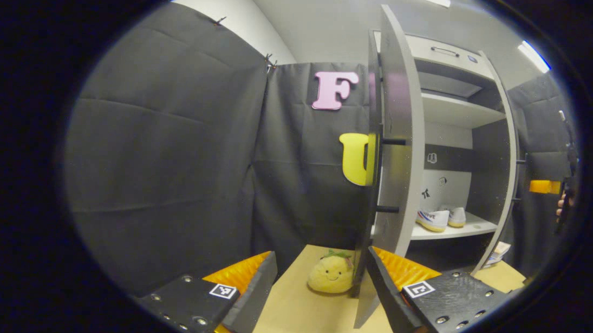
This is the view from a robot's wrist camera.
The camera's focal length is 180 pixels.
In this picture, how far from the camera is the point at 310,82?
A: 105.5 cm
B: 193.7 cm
A

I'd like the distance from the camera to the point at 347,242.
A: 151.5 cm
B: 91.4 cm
B

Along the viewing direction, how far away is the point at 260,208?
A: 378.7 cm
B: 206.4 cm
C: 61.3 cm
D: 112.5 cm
D

